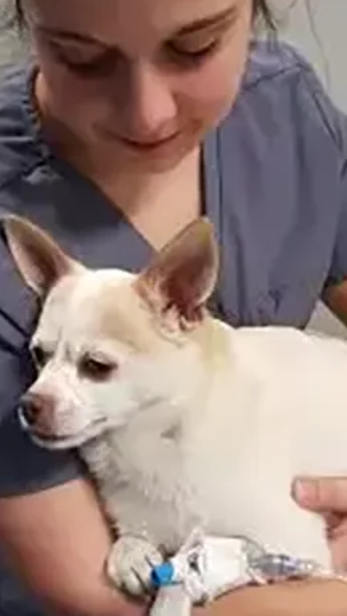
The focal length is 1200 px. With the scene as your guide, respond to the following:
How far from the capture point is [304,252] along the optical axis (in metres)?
0.83

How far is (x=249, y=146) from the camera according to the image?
0.82 meters

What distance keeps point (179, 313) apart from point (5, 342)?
0.10 metres

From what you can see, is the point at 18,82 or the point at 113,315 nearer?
the point at 113,315

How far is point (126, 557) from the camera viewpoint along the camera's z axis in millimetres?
673

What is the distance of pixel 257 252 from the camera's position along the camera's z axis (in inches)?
31.7

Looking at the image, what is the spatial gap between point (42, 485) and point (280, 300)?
0.76 ft

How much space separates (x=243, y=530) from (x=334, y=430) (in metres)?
0.10

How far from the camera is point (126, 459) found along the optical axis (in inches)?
27.1

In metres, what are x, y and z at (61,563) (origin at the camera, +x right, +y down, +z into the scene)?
(-0.06, 0.15, 0.68)

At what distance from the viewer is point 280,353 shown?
0.75m

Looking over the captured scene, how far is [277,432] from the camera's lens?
0.71m

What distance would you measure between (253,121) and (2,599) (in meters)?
0.36

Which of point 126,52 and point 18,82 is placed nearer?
point 126,52

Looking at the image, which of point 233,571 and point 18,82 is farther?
point 18,82

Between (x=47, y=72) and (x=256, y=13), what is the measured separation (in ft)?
0.45

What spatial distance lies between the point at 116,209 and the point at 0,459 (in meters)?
0.17

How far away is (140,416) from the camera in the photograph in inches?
26.7

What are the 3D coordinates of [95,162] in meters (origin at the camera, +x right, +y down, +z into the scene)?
(-0.05, -0.09, 0.75)

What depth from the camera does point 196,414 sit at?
2.25 feet

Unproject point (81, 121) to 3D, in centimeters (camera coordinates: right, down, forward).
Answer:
(-5, -11, 70)
